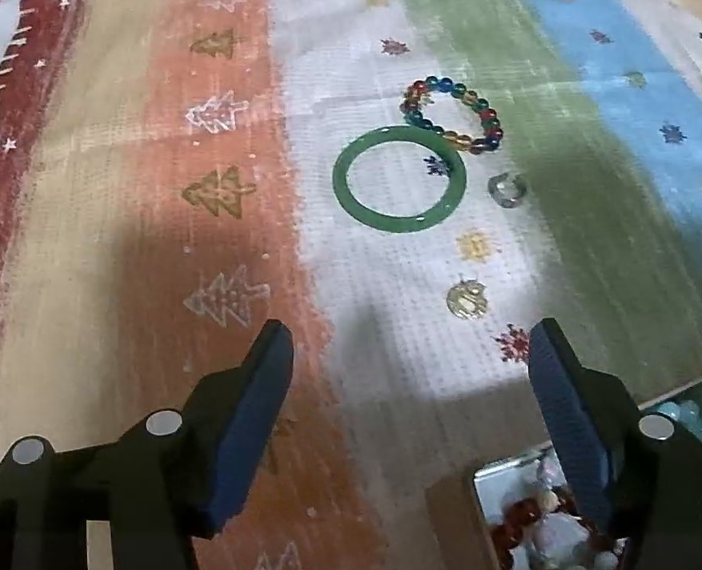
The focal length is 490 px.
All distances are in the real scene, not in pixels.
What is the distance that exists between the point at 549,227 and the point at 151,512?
0.840 feet

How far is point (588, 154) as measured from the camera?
0.288 m

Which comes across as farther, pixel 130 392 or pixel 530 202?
pixel 530 202

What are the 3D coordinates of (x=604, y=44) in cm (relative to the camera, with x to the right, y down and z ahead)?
(21.7, -20.3, 34.5)

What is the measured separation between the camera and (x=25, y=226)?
258mm

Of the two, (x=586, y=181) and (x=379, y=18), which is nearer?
(x=586, y=181)

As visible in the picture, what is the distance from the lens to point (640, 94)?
318 millimetres

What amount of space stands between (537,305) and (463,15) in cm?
26.0

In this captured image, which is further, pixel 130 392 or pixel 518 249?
pixel 518 249

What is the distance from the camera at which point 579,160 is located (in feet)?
0.938

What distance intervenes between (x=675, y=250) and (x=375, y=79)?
0.229 metres

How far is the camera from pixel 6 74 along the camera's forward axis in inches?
12.81

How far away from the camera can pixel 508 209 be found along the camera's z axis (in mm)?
268

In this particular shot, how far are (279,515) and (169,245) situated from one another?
0.488ft

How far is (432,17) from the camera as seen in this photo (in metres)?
0.351

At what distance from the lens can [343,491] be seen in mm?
197

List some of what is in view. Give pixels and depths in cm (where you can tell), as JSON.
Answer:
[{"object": "green bangle", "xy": [399, 179]}, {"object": "striped cloth", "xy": [642, 98], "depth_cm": 31.5}, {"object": "multicoloured bead bracelet", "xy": [454, 115]}, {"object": "gold pendant", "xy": [467, 299], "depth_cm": 24.2}, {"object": "small silver ring", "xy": [507, 190]}, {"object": "open jewelry box", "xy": [482, 530]}]

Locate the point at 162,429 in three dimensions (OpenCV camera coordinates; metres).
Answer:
(-0.032, 0.025, 0.076)
